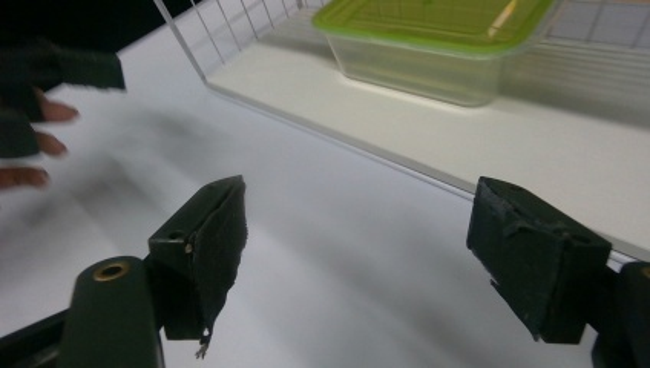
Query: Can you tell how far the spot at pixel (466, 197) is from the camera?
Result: about 0.196 meters
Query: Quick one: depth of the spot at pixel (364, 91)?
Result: about 0.264 meters
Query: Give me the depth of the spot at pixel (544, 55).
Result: about 0.241 meters
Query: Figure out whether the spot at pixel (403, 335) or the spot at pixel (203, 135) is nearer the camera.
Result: the spot at pixel (403, 335)
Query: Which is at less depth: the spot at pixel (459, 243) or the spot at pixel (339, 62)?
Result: the spot at pixel (459, 243)
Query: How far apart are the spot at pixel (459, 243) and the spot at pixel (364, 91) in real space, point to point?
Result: about 0.141 meters
